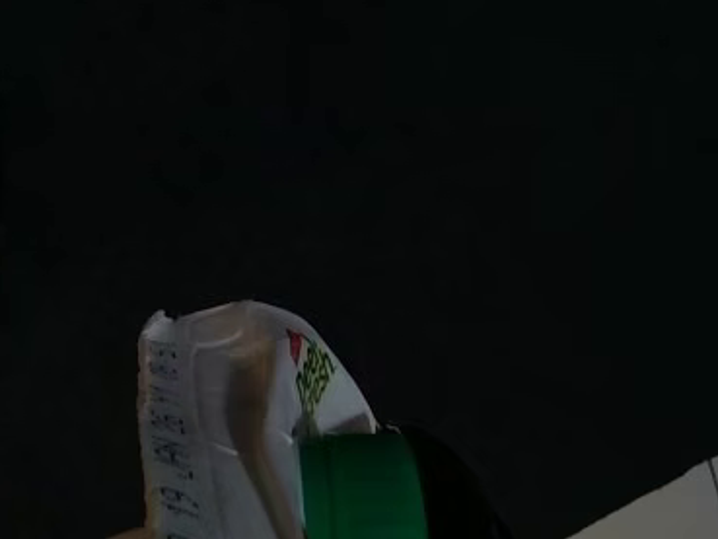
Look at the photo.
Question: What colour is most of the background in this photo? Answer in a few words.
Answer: Almost completely black

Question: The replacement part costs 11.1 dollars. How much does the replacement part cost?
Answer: The replacement part costs 11.1 dollars.

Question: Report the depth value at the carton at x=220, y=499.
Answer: 6.4 cm

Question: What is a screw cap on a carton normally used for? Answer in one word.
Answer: Sealing

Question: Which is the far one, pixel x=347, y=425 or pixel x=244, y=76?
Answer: pixel x=244, y=76

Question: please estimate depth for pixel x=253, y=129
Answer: 61.8 cm

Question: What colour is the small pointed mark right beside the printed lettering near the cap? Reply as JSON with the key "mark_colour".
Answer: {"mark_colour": "red"}

